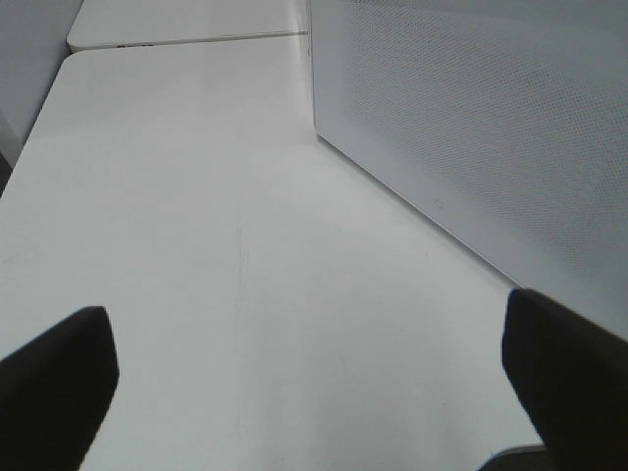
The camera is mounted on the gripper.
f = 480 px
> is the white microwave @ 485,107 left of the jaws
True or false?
false
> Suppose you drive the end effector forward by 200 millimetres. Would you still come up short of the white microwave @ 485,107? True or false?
true
